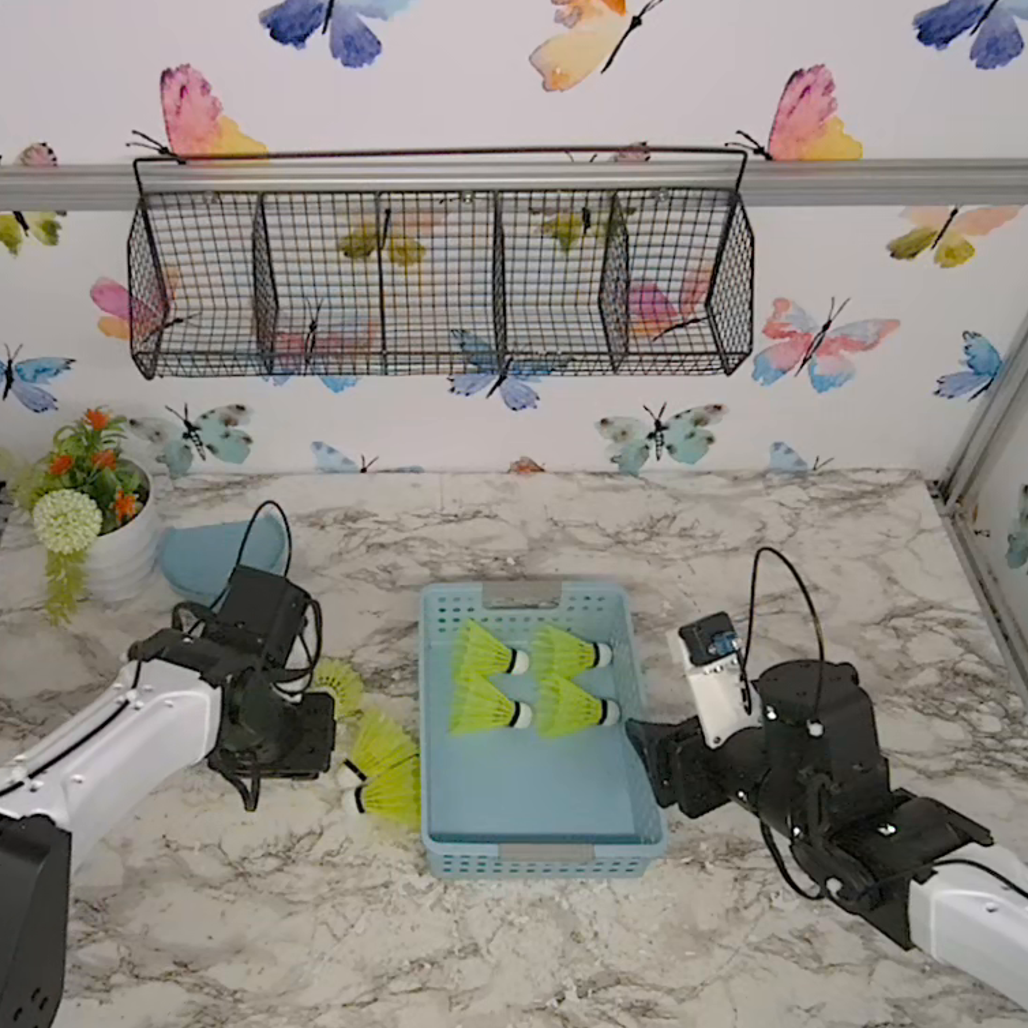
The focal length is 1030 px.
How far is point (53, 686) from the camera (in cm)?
105.2
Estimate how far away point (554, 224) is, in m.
0.963
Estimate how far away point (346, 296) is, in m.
1.020
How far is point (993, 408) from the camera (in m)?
1.161
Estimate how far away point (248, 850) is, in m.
0.945
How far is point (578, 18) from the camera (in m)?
0.868
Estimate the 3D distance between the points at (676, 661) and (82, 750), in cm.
42.6
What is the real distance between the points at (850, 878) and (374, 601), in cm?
63.6
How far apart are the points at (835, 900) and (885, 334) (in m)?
0.718
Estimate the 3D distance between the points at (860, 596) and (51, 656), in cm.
87.9
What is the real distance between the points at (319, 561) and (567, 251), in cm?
42.7
